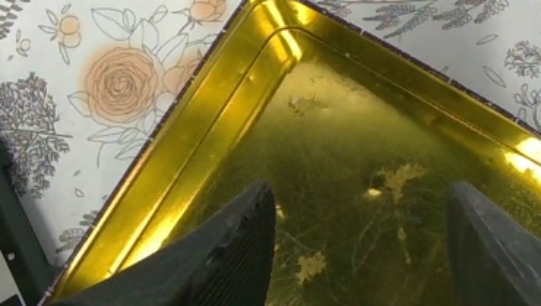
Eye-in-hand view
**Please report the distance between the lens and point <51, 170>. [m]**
Depth: 0.325 m.

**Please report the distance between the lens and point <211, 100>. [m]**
Depth: 0.280 m.

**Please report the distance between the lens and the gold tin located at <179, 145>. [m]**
Depth: 0.275 m.

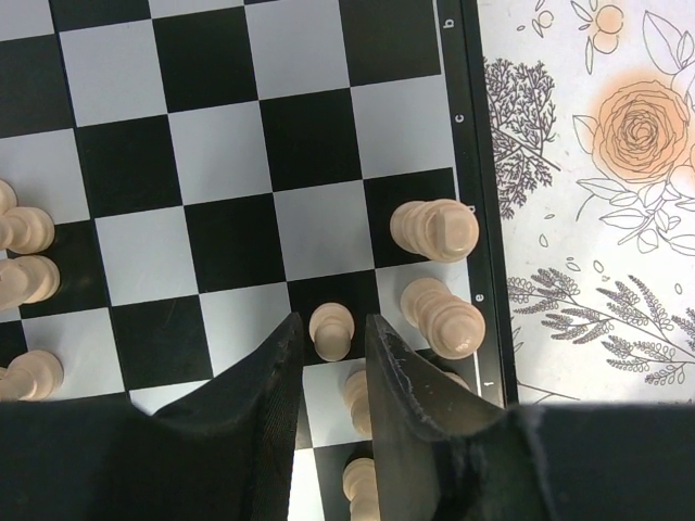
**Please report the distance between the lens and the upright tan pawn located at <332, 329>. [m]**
Depth: 0.157 m.

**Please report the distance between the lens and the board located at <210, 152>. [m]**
Depth: 0.161 m.

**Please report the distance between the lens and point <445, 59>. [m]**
Depth: 0.161 m.

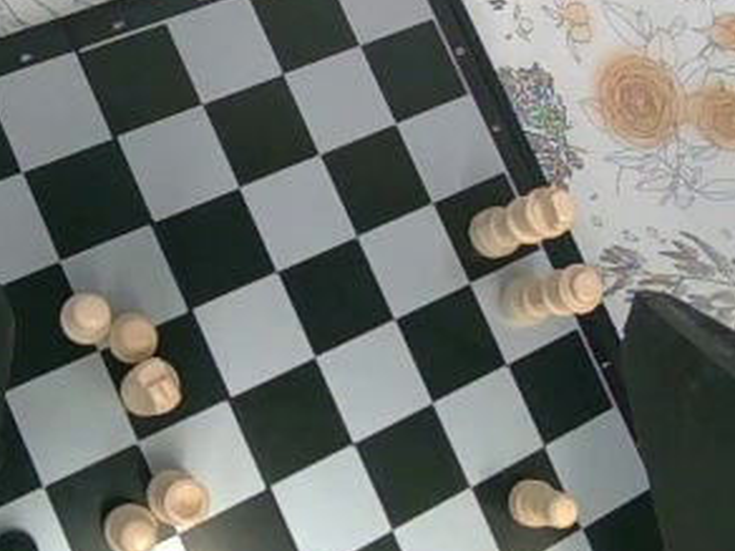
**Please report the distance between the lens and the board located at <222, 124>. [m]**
Depth: 0.370 m.

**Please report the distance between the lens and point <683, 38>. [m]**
Depth: 0.453 m.

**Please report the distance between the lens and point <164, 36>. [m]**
Depth: 0.368 m.

